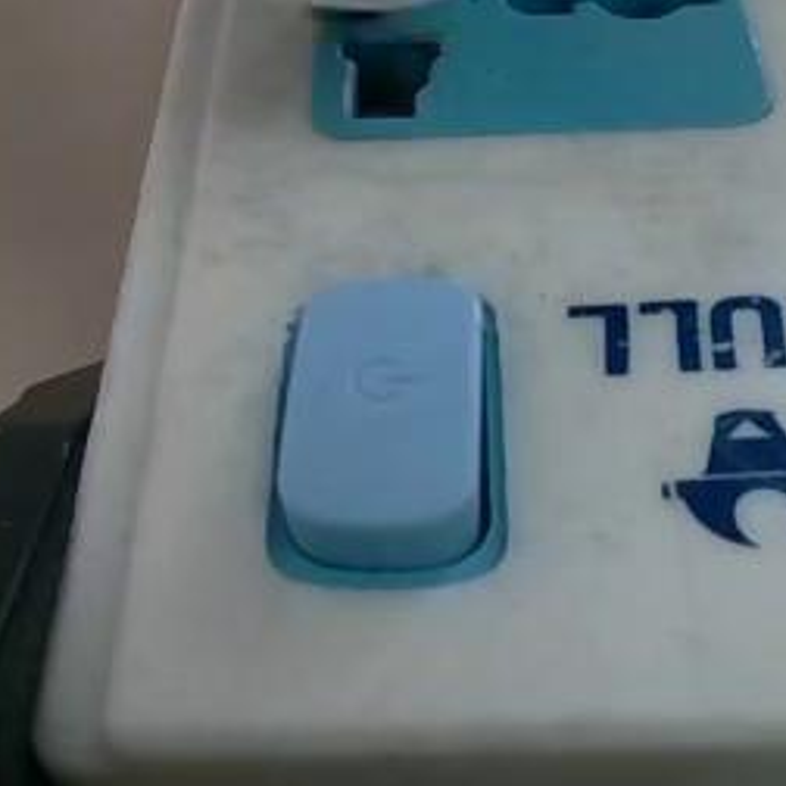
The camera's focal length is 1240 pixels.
Could you estimate how far the light blue switch is from the camera? Tell me briefly. Answer: The light blue switch is at a depth of 67 millimetres.
open gripper how much for the light blue switch? Tell me briefly. Answer: The width of the light blue switch is 11 millimetres.
